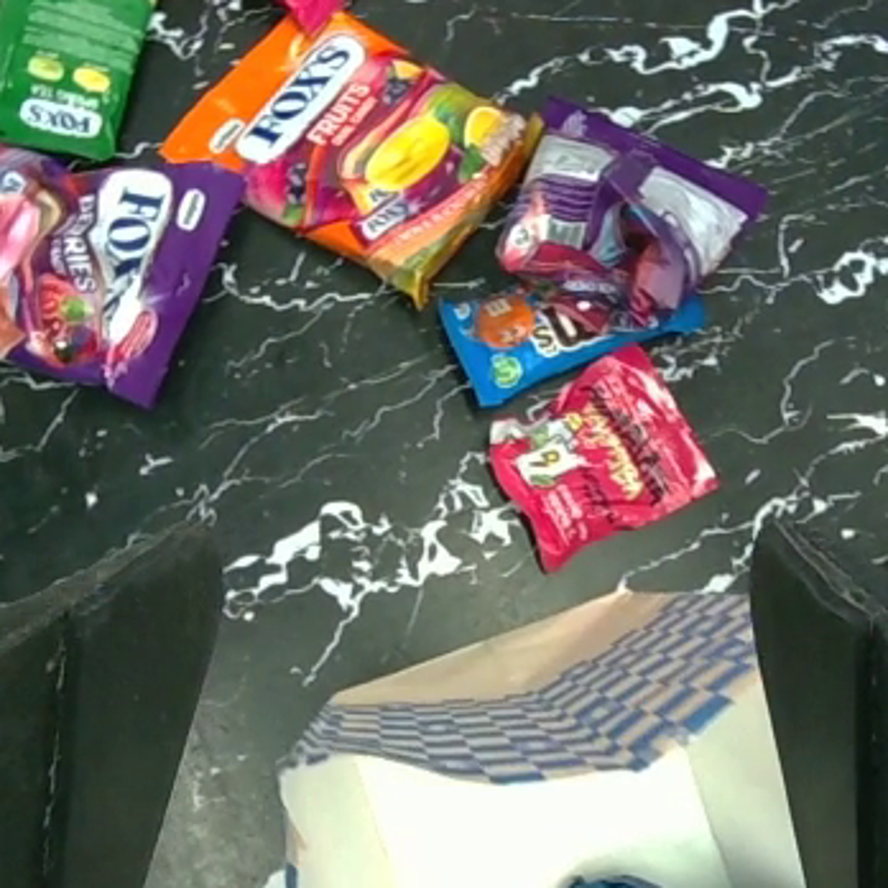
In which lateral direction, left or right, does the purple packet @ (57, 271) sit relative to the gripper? Left, judging by the image.
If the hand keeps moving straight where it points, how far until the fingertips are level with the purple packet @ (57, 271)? 29.3 cm along the approach axis.
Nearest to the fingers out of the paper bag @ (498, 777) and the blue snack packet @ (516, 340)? The paper bag — that one's closer.
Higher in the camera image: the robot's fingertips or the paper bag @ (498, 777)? In the camera image, the robot's fingertips appear higher than the paper bag @ (498, 777).
